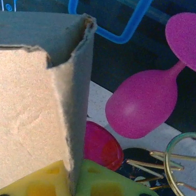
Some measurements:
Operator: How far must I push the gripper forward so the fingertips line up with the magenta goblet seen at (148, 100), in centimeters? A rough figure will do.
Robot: About 15 cm.
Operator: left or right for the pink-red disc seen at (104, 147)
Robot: Right, I think.
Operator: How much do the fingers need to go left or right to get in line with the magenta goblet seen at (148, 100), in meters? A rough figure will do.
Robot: About 0.09 m right.
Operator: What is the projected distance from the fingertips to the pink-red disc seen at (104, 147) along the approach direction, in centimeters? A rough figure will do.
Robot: 19 cm ahead.
